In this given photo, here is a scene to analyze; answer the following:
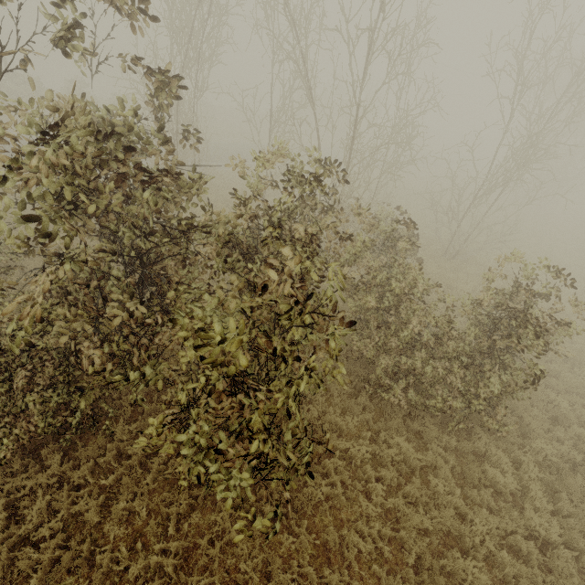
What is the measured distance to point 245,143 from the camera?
3094 centimetres

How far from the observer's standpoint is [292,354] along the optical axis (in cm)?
381

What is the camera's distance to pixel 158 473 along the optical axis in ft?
21.5

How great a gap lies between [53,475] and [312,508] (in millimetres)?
5546

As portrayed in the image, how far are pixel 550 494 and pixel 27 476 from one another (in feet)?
40.1

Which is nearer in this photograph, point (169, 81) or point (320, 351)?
point (320, 351)

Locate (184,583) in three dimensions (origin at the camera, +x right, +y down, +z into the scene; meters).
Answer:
(-1.95, 5.24, 5.27)

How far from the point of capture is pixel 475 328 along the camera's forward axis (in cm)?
756

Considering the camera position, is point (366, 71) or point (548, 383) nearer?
point (366, 71)

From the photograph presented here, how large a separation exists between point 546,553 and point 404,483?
3.14 meters

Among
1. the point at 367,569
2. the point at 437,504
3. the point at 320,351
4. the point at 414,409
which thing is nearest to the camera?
the point at 320,351

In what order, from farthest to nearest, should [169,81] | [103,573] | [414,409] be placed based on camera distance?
[414,409] > [103,573] > [169,81]

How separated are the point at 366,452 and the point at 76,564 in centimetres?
624

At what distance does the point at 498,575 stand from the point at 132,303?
28.9ft

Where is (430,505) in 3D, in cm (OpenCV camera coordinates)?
(313, 483, 662)

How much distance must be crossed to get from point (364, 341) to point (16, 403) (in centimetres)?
770

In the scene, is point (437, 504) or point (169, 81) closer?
point (169, 81)

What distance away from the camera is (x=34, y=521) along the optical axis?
5.22 meters

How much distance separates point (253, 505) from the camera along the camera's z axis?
20.9 feet

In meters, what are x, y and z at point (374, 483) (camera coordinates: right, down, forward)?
(1.86, 4.35, 6.65)

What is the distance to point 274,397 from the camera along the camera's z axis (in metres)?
3.23
